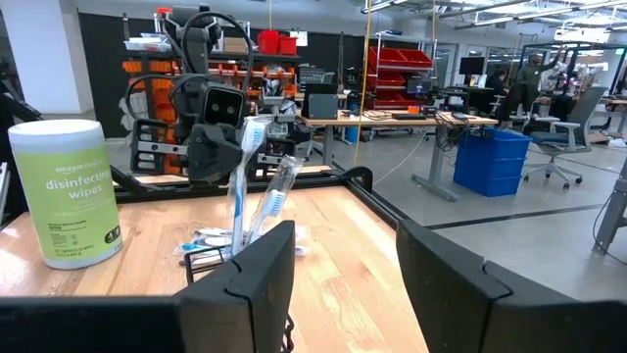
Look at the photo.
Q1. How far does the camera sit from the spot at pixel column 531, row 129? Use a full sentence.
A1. Measured from the camera, the spot at pixel column 531, row 129 is 12.9 feet away.

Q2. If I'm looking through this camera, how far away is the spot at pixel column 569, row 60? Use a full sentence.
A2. The range from the camera to the spot at pixel column 569, row 60 is 17.2 feet.

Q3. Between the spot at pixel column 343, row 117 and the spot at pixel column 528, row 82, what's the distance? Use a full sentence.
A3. The spot at pixel column 528, row 82 lies at a distance from the spot at pixel column 343, row 117 of about 13.3 feet.

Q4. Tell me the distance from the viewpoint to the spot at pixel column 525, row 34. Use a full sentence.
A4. The picture puts the spot at pixel column 525, row 34 at a depth of 18.5 feet.

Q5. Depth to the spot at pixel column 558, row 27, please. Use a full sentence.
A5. The estimated depth of the spot at pixel column 558, row 27 from the camera is 18.4 feet.

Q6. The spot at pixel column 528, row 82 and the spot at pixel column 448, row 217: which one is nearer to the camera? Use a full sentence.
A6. When the spot at pixel column 528, row 82 and the spot at pixel column 448, row 217 are compared by distance to the camera, the closer is the spot at pixel column 448, row 217.

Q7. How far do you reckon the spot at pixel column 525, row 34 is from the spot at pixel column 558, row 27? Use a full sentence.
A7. In the real scene, the spot at pixel column 525, row 34 and the spot at pixel column 558, row 27 are separated by 1.9 feet, point to point.

